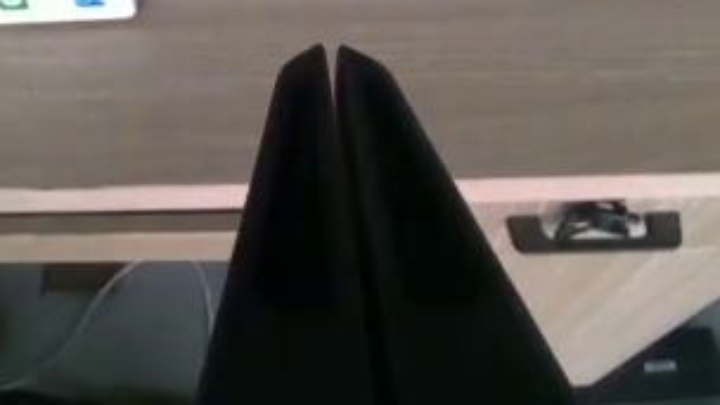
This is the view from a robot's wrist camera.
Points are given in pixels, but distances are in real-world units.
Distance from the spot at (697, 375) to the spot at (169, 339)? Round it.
About 0.72 meters

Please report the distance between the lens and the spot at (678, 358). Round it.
About 1.15 meters

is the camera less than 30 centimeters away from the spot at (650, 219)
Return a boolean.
False

